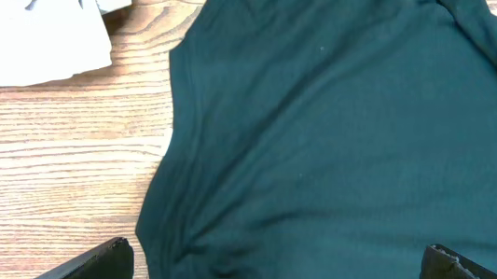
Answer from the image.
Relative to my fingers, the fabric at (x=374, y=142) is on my right.
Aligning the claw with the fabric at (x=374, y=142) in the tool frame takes 0.094m right and 0.054m down.
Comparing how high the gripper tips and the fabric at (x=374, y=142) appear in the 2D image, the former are lower.
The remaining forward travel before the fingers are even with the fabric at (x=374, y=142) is 0.199m.
